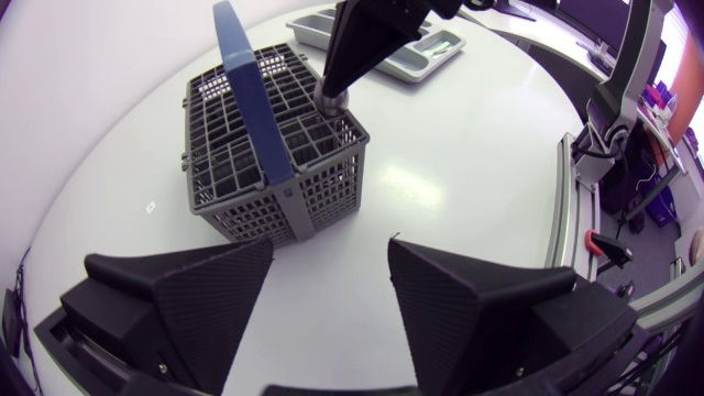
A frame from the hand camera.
Estimate the distance from the camera to the surface at (136, 143). Roughly is fine. Tell me briefly.
Answer:
Its depth is about 38 cm.
Estimate the distance from the camera to the surface at (377, 97). Roughly is fine. Tell me briefly.
Answer:
Its depth is about 41 cm.
Estimate the distance from the camera to the surface at (393, 130). Roughly is fine. Tell me briefly.
Answer:
Its depth is about 36 cm.
Estimate the distance from the camera to the surface at (334, 202). Roughly is fine. Tell me briefly.
Answer:
Its depth is about 24 cm.
Estimate the distance from the camera to the surface at (413, 151). Roughly is fine. Tell me briefly.
Answer:
Its depth is about 34 cm.
Estimate the distance from the camera to the surface at (350, 48). Roughly is fine. Tell me briefly.
Answer:
Its depth is about 14 cm.
